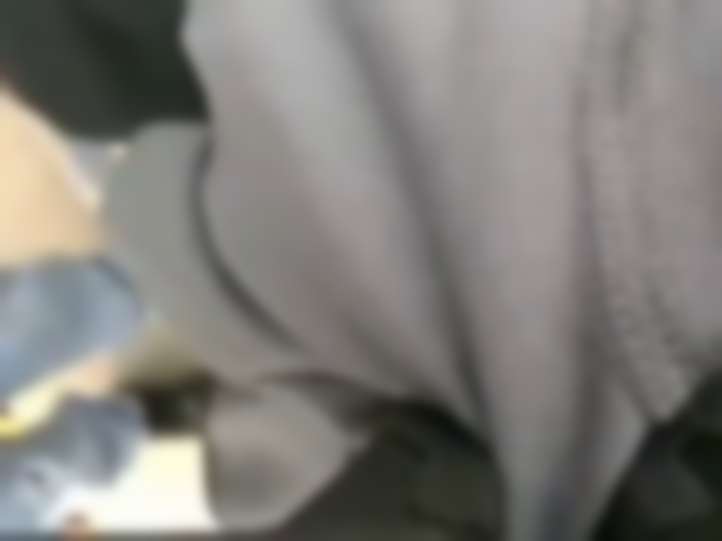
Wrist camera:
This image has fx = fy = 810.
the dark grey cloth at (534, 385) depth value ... 8cm.
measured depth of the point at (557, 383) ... 8cm.
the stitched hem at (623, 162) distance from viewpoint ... 8cm.
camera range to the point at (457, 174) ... 8cm.
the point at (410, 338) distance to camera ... 9cm.
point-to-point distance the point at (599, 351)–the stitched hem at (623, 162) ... 2cm.
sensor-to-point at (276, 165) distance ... 9cm.
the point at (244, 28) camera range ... 9cm.
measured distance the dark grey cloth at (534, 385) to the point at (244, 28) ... 5cm.
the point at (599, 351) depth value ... 8cm.
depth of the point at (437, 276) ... 9cm.
